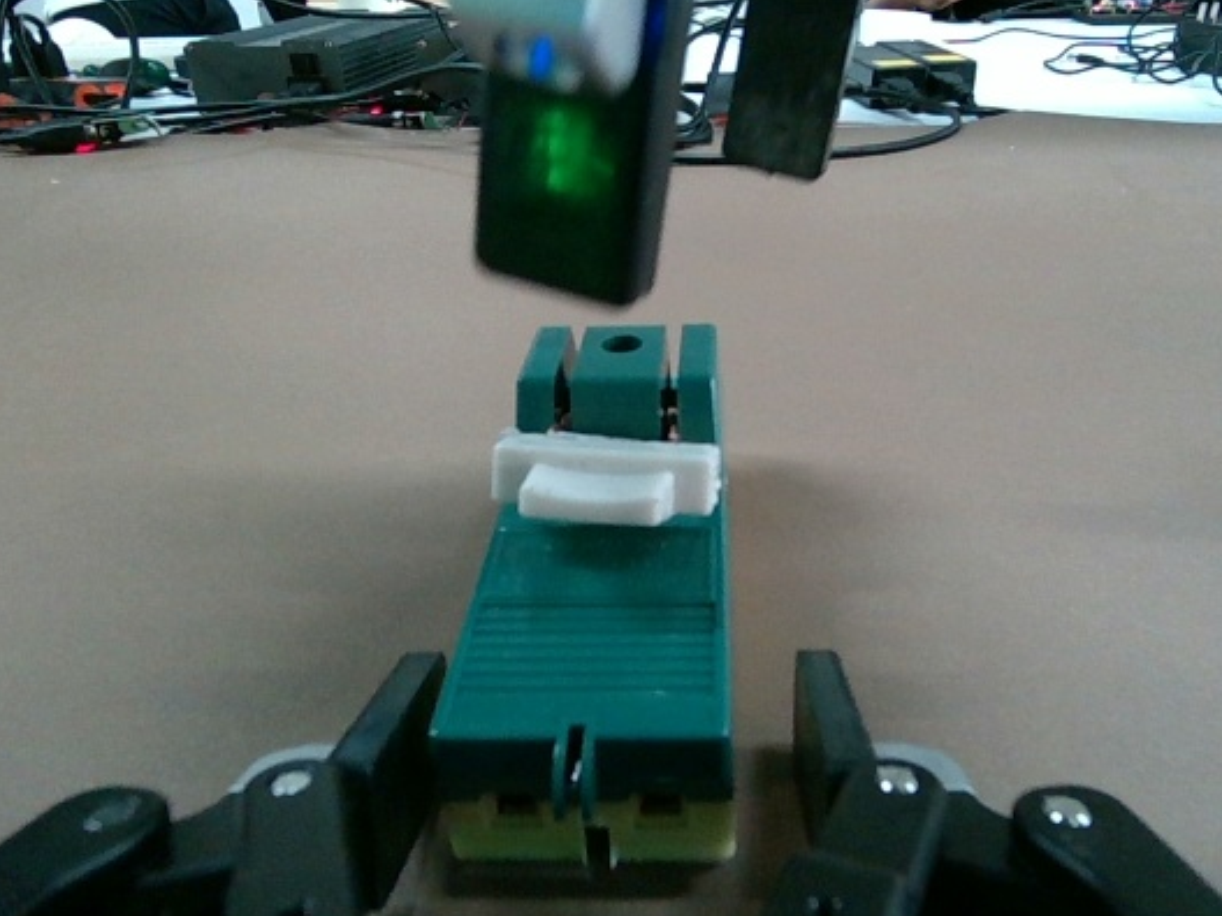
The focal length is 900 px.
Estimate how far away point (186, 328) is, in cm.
32.7
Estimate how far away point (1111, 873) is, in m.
0.10
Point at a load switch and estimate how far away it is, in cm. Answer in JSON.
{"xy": [592, 629], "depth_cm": 14.3}
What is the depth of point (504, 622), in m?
0.14
